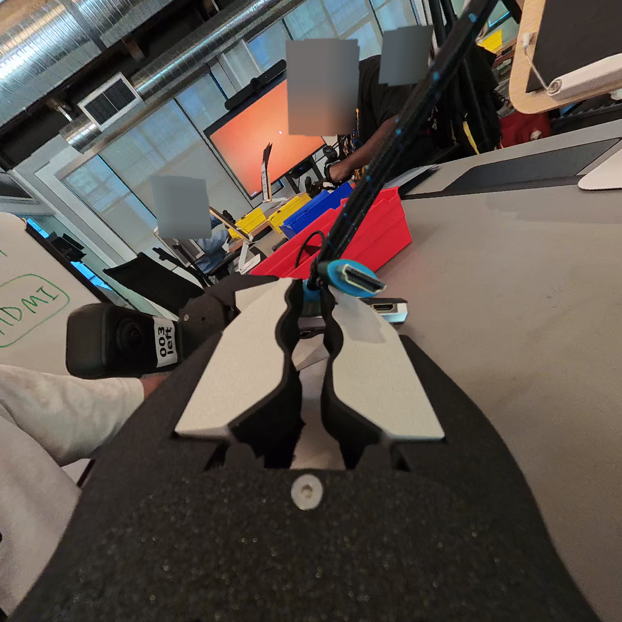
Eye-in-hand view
Operator: Tell me whether the grey counter at [504, 303] is closer to the camera than the red bin at [370, 235]. Write 1 for yes and 0 for no.
Robot: 1
Operator: Is the whiteboard at [30, 303] nearer than 200 mm to the camera or not? Write 1 for yes and 0 for no.
Robot: 0
Operator: What's nearer the camera in this picture, point [421, 282] or point [447, 204]? Reply in plain English.
Robot: Going with point [421, 282].
Operator: Which object lies further away from the lens, point [31, 161] or point [11, 473]? Reply in plain English.
Robot: Looks like point [31, 161].
Operator: How far is point [36, 555] from where the picture was taken? Reply in plain English.
Robot: The camera is 249 mm from point [36, 555].
